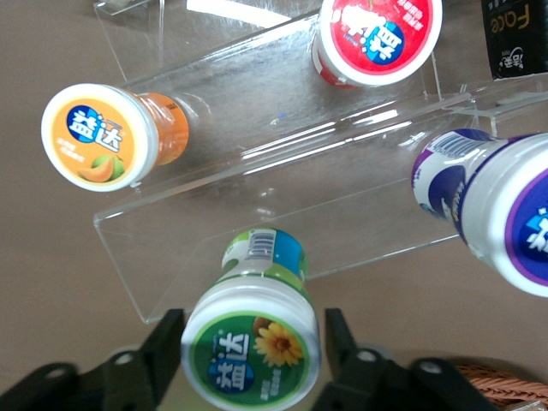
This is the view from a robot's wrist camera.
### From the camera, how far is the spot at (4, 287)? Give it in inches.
Maybe 15.3in.

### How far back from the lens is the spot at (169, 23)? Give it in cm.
30.3cm, roughly.

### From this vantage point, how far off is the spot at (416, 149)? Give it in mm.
Roughly 184mm.

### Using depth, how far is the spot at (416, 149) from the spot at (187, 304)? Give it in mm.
That's roughly 170mm.

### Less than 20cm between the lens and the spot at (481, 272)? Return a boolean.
false

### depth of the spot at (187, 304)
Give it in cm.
It's about 21.6cm away.

